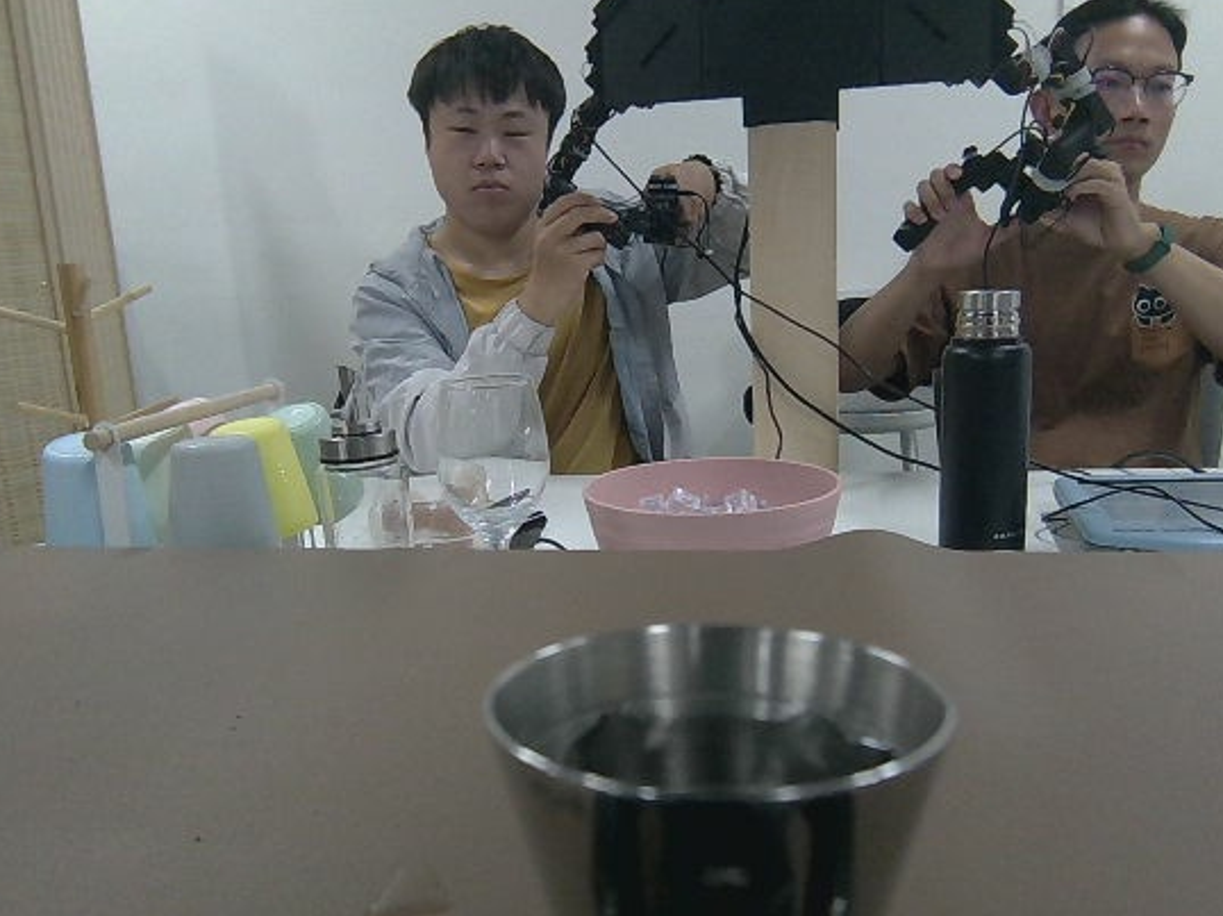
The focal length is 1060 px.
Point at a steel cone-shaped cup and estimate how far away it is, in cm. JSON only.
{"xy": [667, 878], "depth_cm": 15.1}
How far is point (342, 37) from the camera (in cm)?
243.5
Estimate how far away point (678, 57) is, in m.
1.116
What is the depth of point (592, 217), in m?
1.123
